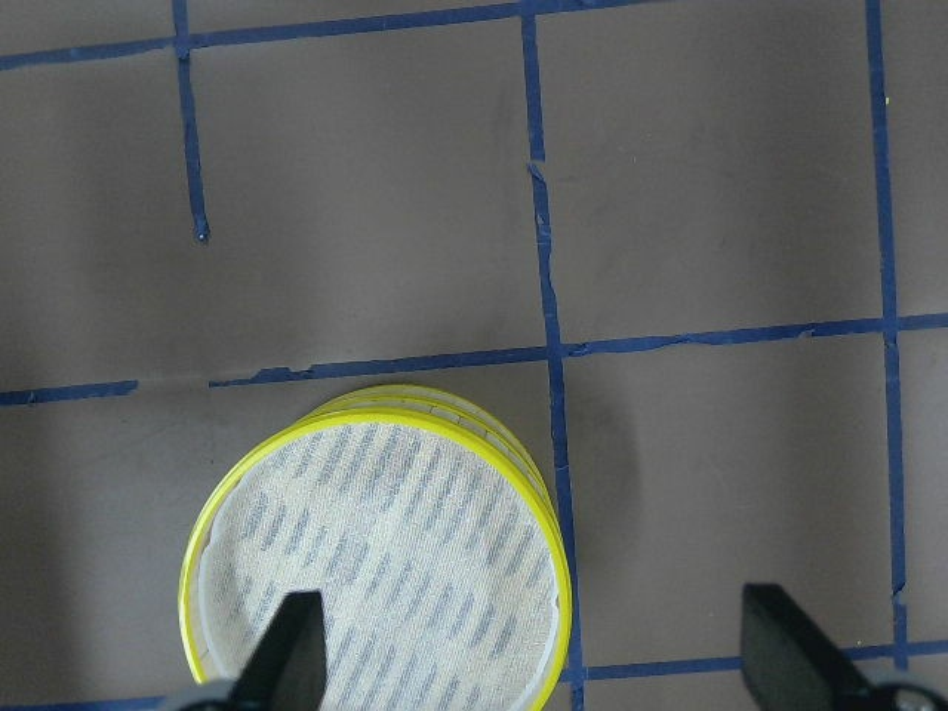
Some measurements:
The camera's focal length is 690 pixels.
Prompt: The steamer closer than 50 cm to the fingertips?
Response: yes

